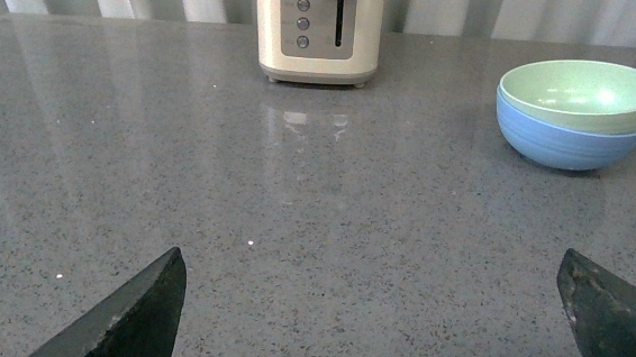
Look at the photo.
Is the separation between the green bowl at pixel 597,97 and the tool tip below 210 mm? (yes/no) no
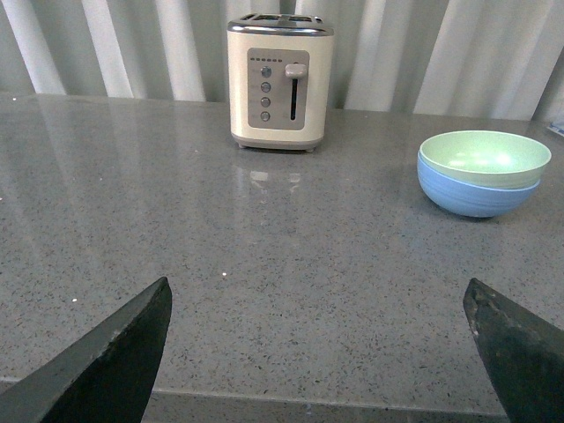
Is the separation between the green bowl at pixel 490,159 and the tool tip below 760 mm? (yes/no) yes
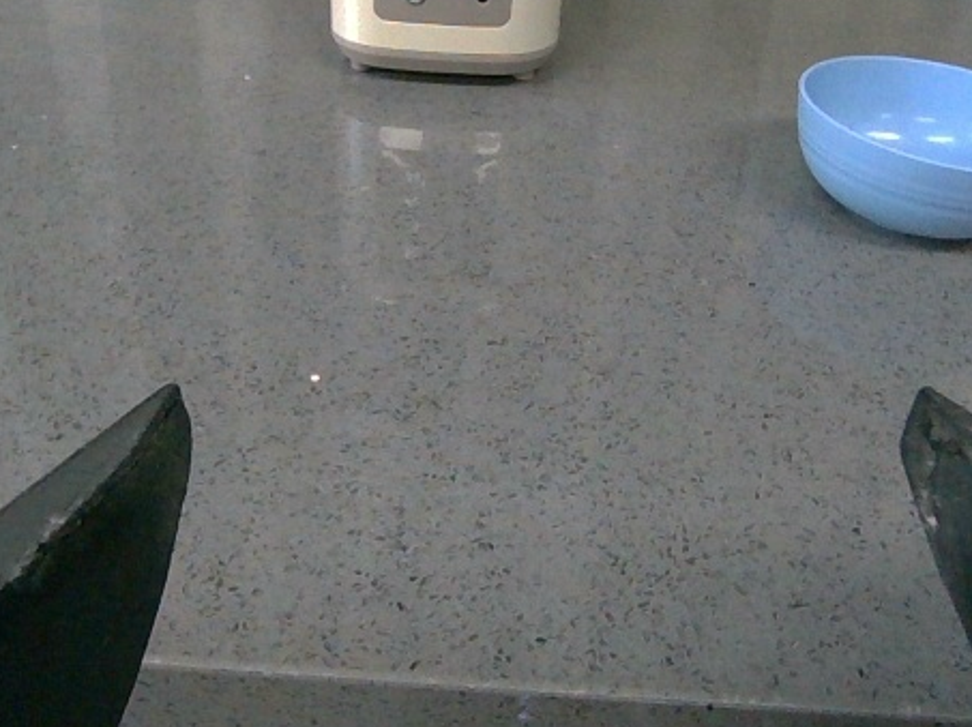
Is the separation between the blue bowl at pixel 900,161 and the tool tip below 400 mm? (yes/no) yes
